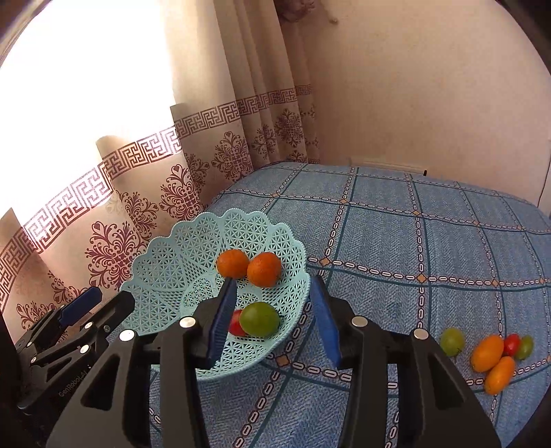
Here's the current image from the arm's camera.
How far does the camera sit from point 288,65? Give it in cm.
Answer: The depth is 54.6 cm.
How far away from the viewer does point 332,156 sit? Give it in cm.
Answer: Depth: 105.3 cm.
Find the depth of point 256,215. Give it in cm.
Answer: Close to 26.4 cm.
